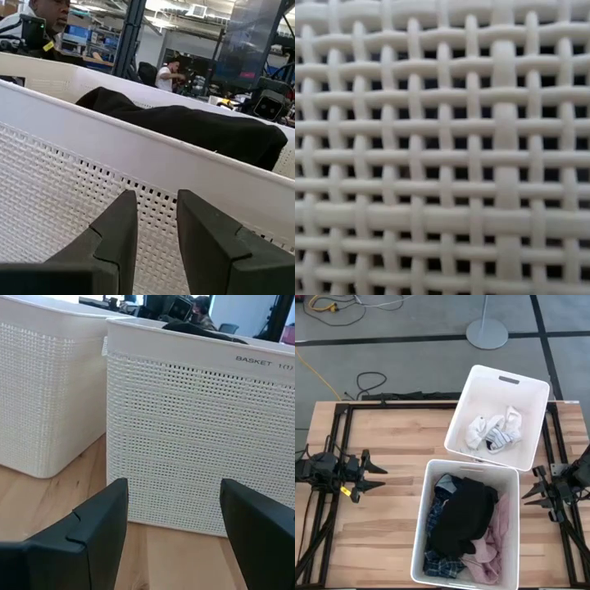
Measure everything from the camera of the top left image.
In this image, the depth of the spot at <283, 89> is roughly 0.614 m.
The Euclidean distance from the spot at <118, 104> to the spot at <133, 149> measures 0.176 m.
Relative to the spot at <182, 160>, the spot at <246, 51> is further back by 0.961 m.
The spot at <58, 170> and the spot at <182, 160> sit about 0.066 m from each other.
